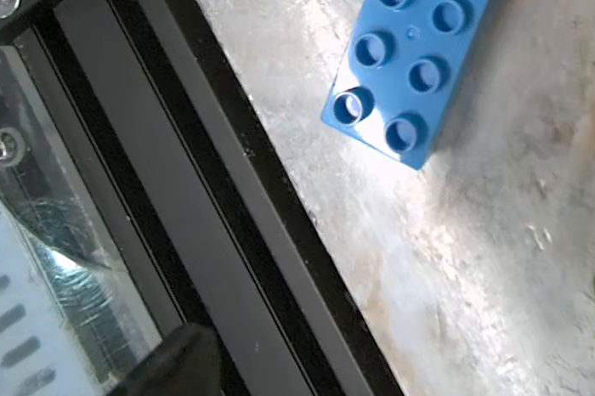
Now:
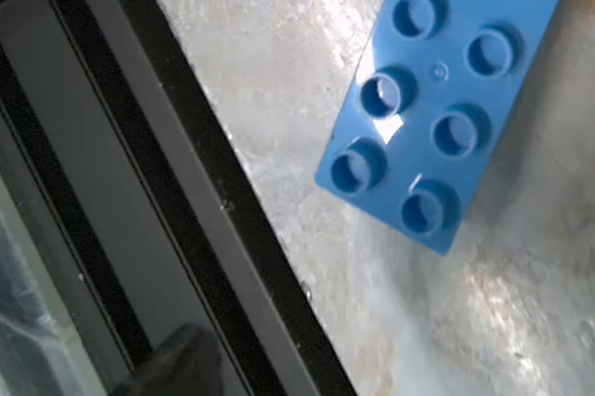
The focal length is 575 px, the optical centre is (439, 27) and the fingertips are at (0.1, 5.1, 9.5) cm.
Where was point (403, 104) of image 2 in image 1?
[386, 56]
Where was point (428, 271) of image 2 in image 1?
[408, 194]
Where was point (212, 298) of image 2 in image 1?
[236, 230]
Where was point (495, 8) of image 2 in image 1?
out of view
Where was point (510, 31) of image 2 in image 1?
[462, 1]
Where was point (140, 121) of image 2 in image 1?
[178, 88]
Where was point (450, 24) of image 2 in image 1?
out of view
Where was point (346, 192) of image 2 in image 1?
[344, 124]
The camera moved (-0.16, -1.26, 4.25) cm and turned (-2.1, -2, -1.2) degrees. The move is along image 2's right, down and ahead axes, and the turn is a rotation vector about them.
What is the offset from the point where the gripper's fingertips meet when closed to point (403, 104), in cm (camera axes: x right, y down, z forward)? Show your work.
Match in image 1: (386, 56)
Lens distortion: small
Corrected for the turn = (386, 56) rotated by (2.1, 2, 1.2) degrees = (406, 34)
Parallax in y = 34 − 104 = -70 px
Pixels from centre = 34 − 27 = 7 px
Depth = (focal length × move down − pixels from centre × move ahead) ÷ parallax = (575 × (-1.26) − 7 × 4.25) ÷ (-70) = (-724.5 − 29.75) ÷ (-70) = -754.25 ÷ (-70) = 10.8 cm
Right of the camera = (x − centre x) × depth ÷ focal length = (403 − 439) × 10.8 ÷ 575 = -0.7 cm
Down from the camera = (y − centre y) × depth ÷ focal length = (104 − 27) × 10.8 ÷ 575 = 1.4 cm
From the fingertips = (right, down, depth) − fingertips = (-0.7, 1.4, 10.8) − (0.1, 5.1, 9.5) = (-0.8, -3.7, 1.3) cm
If I closed now, would that point be between the fingertips? no
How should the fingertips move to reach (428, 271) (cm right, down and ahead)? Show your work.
Match in image 1: (408, 194)
Lens distortion: small
Corrected for the turn = (408, 194) rotated by (2.1, 2, 1.2) degrees = (425, 171)
Parallax in y = 171 − 271 = -100 px
Pixels from centre = 171 − 27 = 144 px
Depth = (focal length × move down − pixels from centre × move ahead) ÷ parallax = (575 × (-1.26) − 144 × 4.25) ÷ (-100) = (-724.5 − 612) ÷ (-100) = -1336.5 ÷ (-100) = 13.4 cm
Right of the camera ≈ -0.2 cm
Down from the camera ≈ 5.3 cm
From the fingertips = (right, down, depth) − fingertips = (-0.2, 5.3, 13.4) − (0.1, 5.1, 9.5) = (-0.3, 0.2, 3.9) cm
If I closed now, would that point be between the fingertips? no
